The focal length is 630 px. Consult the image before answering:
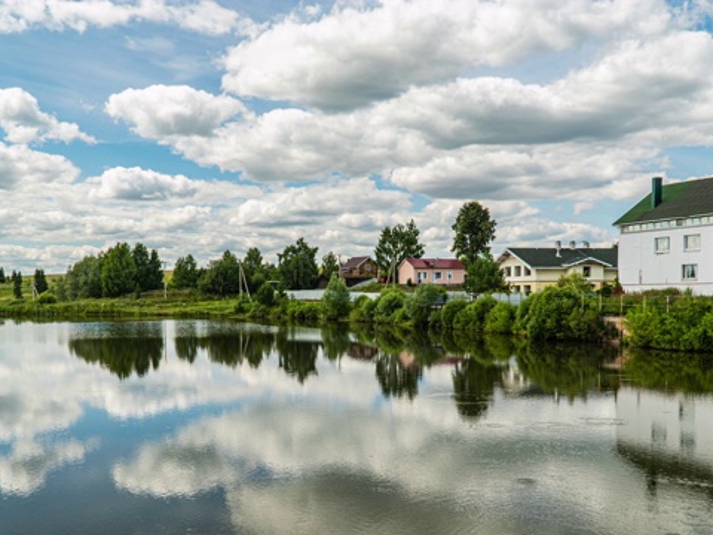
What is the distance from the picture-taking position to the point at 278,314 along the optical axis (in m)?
67.1

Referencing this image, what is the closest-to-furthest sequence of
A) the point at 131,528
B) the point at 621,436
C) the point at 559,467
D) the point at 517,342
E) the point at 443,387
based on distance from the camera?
1. the point at 131,528
2. the point at 559,467
3. the point at 621,436
4. the point at 443,387
5. the point at 517,342

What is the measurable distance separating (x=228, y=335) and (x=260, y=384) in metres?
25.0

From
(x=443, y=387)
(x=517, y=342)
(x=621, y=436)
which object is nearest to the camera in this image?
(x=621, y=436)

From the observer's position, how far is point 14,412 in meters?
18.3

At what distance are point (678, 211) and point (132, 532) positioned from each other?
42.0 m

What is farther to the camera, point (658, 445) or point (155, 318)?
point (155, 318)

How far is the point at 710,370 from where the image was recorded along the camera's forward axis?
26256mm

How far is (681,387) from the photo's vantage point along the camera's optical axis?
2231 centimetres

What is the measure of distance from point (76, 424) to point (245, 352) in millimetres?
18695

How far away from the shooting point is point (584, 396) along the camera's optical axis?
68.2 feet

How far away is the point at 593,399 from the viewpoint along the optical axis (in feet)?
66.3

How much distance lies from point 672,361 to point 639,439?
52.8 ft

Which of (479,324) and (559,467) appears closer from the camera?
(559,467)

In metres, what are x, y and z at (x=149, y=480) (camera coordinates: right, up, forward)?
(-3.96, -4.08, 11.79)

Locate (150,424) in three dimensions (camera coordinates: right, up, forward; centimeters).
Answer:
(-556, -424, 1668)

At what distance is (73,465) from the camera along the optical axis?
12.9 metres

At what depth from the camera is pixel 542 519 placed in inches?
392

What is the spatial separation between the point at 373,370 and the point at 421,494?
16.5 meters

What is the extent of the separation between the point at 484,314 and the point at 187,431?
32.6 metres

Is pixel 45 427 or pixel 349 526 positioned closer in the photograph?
pixel 349 526

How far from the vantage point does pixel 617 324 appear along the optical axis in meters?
37.0

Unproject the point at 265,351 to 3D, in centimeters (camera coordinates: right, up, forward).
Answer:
(-532, -488, 3615)
